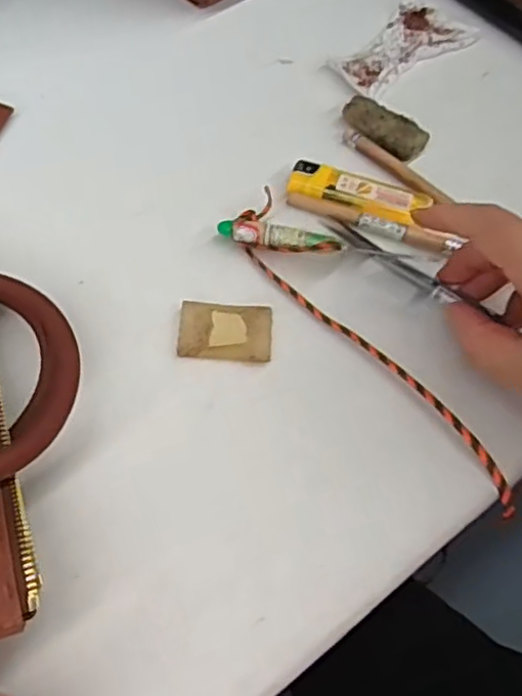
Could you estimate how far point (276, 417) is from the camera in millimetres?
336

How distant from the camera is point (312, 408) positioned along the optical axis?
1.115 ft

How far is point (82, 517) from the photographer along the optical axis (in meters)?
0.308

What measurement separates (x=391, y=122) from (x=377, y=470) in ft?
0.667

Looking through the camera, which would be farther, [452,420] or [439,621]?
[439,621]

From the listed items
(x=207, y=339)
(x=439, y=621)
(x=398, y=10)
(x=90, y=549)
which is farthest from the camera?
(x=439, y=621)

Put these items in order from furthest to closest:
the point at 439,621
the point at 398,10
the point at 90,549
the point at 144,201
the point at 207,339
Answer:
the point at 439,621 → the point at 398,10 → the point at 144,201 → the point at 207,339 → the point at 90,549

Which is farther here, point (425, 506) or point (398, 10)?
point (398, 10)

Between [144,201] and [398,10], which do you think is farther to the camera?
[398,10]

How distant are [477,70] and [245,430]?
288 millimetres

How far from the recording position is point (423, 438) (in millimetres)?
335

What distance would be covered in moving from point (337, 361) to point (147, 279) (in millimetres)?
109

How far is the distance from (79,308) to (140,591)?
5.64 inches

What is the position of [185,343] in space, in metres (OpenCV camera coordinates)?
(-0.038, -0.003, 0.345)

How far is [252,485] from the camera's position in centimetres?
32.3

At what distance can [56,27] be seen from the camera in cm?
44.1

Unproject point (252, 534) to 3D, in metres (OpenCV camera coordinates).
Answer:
(-0.005, 0.083, 0.313)

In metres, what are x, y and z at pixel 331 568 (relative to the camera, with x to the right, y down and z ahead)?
(0.030, 0.097, 0.315)

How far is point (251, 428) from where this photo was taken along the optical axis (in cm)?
33.2

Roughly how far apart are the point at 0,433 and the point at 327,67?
0.990ft

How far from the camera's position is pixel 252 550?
31.0 cm

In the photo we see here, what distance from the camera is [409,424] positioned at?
0.336m

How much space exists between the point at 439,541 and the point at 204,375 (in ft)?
0.432
